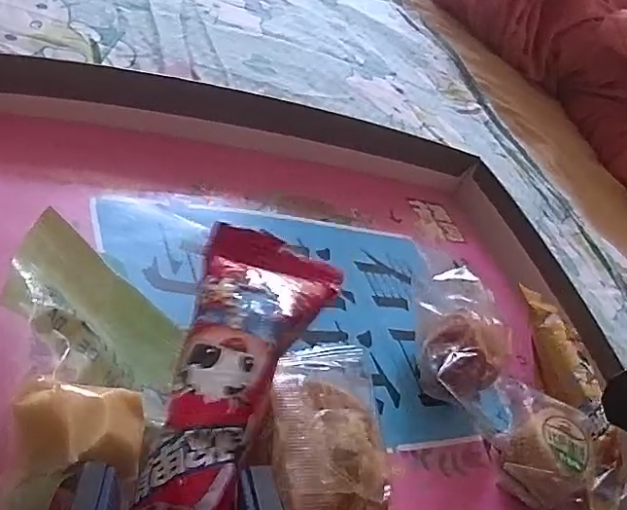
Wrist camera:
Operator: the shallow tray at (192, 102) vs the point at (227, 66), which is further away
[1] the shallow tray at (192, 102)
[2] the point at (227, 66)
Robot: 2
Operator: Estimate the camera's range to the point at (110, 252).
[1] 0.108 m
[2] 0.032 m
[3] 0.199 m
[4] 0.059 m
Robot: 3
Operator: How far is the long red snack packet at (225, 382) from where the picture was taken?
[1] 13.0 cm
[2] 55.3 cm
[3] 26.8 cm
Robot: 1
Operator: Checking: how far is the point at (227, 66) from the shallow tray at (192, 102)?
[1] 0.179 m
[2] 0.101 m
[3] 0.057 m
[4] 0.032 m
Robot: 2
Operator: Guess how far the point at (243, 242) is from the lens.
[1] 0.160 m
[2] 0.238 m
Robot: 1
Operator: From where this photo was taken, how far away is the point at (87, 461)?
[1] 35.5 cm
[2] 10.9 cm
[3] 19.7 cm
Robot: 2
